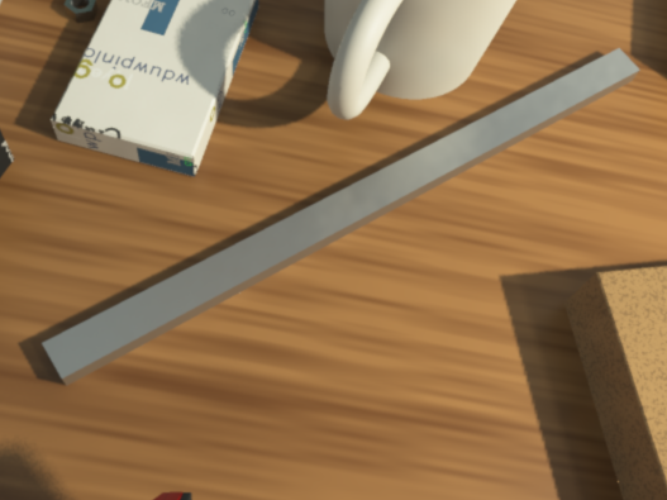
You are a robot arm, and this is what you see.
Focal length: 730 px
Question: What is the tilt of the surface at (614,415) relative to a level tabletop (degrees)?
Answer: 90

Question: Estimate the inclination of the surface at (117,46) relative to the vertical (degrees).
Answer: 90

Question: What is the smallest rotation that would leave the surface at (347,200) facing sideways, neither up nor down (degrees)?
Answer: 90

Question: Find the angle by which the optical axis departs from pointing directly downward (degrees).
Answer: 28

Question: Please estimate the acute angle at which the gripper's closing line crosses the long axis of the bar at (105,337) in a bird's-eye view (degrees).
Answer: 33

